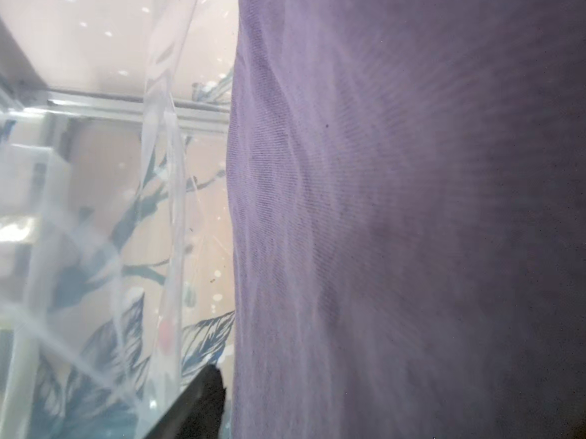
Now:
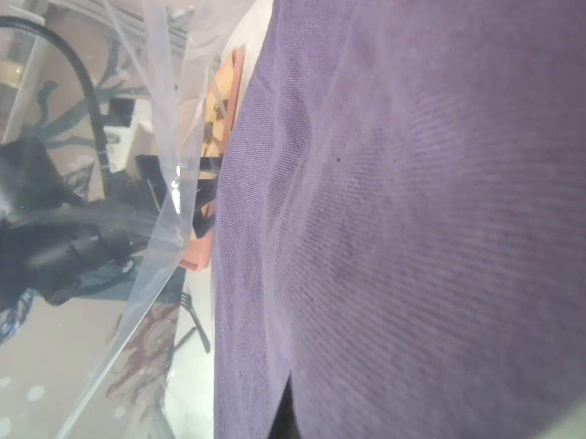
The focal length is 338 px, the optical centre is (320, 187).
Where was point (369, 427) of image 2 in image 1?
moved
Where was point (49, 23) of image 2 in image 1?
[72, 142]
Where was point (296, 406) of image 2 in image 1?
moved
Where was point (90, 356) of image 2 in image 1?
out of view
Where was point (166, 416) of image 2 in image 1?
out of view
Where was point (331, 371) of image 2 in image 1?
moved
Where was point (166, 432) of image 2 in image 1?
out of view
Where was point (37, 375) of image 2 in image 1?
out of view
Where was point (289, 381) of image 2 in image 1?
moved
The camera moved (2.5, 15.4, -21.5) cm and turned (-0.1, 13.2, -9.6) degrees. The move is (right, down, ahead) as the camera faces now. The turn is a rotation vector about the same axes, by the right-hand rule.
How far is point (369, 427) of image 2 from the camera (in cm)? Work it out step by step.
Same point in image 1: it moved, so can't triangulate
Depth by eye: about 6.2 cm
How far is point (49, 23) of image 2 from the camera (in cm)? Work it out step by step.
Same point in image 1: (72, 142)
Lens distortion: small, but non-square pixels can throw off triangulation
Depth by eye: about 68.6 cm
